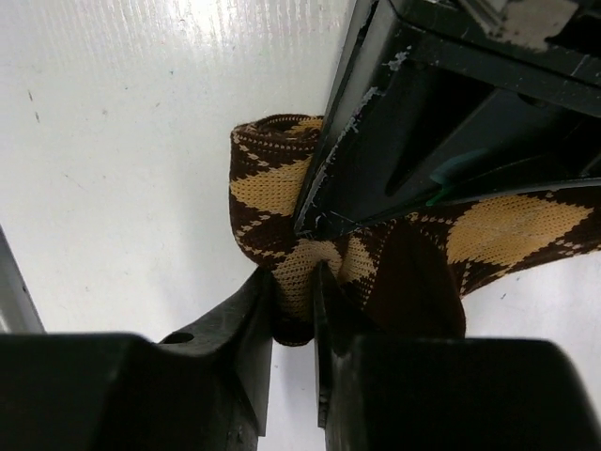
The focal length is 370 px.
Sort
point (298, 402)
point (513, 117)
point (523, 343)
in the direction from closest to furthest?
point (523, 343)
point (513, 117)
point (298, 402)

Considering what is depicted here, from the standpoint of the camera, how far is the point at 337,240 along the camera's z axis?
0.141 meters

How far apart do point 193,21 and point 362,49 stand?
74 mm

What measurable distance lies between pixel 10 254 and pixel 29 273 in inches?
0.45

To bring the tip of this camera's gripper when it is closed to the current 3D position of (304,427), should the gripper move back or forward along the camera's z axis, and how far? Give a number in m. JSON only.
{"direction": "forward", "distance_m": 0.043}

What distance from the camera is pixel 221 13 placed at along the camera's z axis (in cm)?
12.7

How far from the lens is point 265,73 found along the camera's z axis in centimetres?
13.4

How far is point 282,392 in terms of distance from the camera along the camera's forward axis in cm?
18.5

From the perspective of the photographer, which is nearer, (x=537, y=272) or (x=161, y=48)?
(x=161, y=48)

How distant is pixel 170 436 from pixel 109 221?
0.416 ft

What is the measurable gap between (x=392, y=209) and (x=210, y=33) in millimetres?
89

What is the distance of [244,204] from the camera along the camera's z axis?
0.128 metres

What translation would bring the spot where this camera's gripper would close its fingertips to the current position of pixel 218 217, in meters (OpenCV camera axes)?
(-0.032, -0.021, 0.004)

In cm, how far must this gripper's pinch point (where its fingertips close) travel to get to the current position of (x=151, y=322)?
7.8

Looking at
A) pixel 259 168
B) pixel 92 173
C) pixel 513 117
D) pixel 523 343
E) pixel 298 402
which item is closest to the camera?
pixel 523 343

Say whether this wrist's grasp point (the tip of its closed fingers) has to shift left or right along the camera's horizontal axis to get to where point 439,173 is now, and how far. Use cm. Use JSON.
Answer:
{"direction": "right", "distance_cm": 4.3}

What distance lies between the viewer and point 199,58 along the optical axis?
13.3cm

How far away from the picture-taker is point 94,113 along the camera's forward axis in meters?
0.141

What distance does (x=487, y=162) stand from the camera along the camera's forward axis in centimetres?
10.4

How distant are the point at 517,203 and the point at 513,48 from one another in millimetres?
86

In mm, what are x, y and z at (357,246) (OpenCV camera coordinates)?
(19, 9, 143)

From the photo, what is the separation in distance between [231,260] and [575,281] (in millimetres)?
149

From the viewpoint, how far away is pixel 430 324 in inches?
5.34

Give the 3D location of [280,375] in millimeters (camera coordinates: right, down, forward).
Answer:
(-14, 75, 181)

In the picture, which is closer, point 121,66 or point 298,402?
point 121,66

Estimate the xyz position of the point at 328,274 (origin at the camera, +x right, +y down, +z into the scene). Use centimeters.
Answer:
(0.7, 1.8, 12.8)

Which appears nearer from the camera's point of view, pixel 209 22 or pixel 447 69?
pixel 447 69
